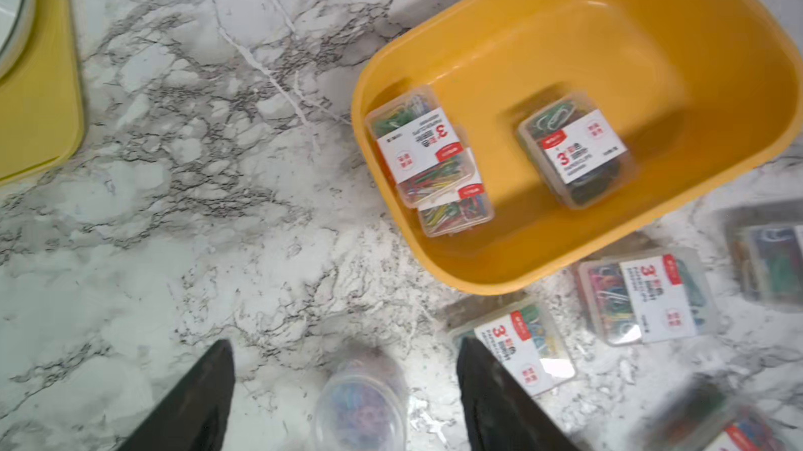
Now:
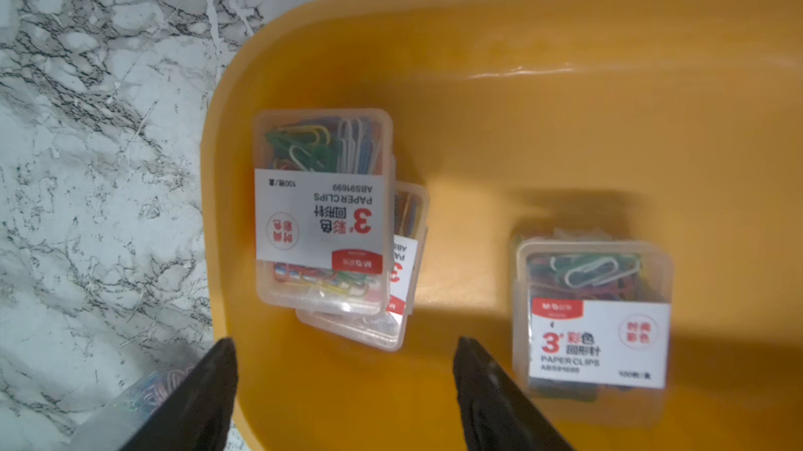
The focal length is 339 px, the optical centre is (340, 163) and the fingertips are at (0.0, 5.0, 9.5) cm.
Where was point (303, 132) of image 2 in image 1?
[392, 115]
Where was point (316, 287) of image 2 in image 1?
[432, 189]
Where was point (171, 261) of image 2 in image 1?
[320, 277]
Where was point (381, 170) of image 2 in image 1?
[437, 107]
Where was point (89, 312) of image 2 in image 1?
[265, 365]
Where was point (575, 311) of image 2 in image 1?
[562, 136]
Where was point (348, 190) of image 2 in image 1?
[428, 121]
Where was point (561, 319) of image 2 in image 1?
[559, 144]
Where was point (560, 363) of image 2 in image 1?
[574, 166]
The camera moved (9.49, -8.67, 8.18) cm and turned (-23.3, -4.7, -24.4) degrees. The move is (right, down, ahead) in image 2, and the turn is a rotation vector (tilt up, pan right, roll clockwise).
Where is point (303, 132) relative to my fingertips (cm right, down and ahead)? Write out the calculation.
Same point in image 1: (392, 115)
Lens distortion: small
Without the rotation = (392, 115) rotated by (23.3, 4.7, 24.4) degrees = (480, -2)
Shift in x = 480 - 303 = 177 px
Pixels from centre = 480 - 340 = 140 px
Depth = (focal length * move right - pixels from centre * move ahead) / shift = (339 * 9.49 - 140 * 8.18) / 177 = (3217.11 - 1145.2) / 177 = 2071.91 / 177 = 11.7 cm
Right of the camera = (x - centre x) * depth / focal length = (303 - 340) * 11.7 / 339 = -1.3 cm
Down from the camera = (y - centre y) * depth / focal length = (132 - 163) * 11.7 / 339 = -1.1 cm
Offset = (right, down, depth) - fingertips = (-1.3, -1.1, 11.7) - (0.0, 5.0, 9.5) = (-1.3, -6.1, 2.2) cm
Would closing now pinch that exact spot? no
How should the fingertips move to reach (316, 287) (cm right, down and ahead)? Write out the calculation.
Same point in image 1: (432, 189)
Lens distortion: small
Without the rotation = (432, 189) rotated by (23.3, 4.7, 24.4) degrees = (475, 95)
Shift in y = 95 - 287 = -192 px
Pixels from centre = 95 - 163 = -68 px
Depth = (focal length * move down - pixels from centre * move ahead) / shift = (339 * (-8.67) - (-68) * 8.18) / (-192) = (-2939.13 - (-556.24)) / (-192) = -2382.89 / (-192) = 12.4 cm
Right of the camera ≈ -0.9 cm
Down from the camera ≈ 4.3 cm
Offset = (right, down, depth) - fingertips = (-0.9, 4.3, 12.4) - (0.0, 5.0, 9.5) = (-0.9, -0.7, 2.9) cm
Would closing now pinch that exact spot? no
